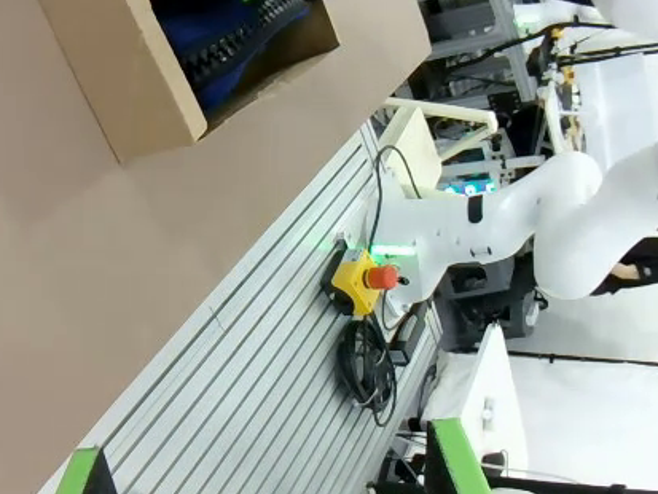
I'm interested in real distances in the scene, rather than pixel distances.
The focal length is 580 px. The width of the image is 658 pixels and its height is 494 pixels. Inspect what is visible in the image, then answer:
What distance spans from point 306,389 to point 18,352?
21.80 inches

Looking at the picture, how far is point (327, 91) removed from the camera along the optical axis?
2.220ft

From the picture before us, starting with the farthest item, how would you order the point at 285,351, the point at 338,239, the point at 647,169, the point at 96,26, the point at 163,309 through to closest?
the point at 338,239, the point at 285,351, the point at 647,169, the point at 163,309, the point at 96,26

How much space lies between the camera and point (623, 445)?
250.4 cm

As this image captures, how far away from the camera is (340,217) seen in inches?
36.88

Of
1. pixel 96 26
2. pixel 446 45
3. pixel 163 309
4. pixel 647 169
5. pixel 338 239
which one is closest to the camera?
pixel 96 26

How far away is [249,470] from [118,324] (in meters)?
0.398

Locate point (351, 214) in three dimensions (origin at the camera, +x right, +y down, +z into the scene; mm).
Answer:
(38, -54, 960)

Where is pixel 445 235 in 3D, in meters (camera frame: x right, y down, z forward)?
(0.188, -0.020, 0.924)

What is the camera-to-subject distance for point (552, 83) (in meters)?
2.569

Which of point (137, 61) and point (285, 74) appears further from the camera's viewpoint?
point (285, 74)

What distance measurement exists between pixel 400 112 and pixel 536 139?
144.5 centimetres

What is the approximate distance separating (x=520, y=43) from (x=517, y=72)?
15.1 cm

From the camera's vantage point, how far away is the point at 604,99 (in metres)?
2.474

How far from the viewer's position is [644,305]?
293.3 centimetres

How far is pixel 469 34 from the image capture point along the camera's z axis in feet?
7.913

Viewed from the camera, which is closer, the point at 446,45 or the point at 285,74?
the point at 285,74

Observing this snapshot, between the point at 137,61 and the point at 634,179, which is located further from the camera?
the point at 634,179

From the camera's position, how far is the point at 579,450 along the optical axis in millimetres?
2594

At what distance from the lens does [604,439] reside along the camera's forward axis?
2576mm

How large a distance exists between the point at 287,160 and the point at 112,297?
0.858ft

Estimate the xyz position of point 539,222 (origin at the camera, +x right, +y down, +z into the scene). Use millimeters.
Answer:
(328, -41, 863)

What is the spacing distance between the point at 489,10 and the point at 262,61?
2.052m
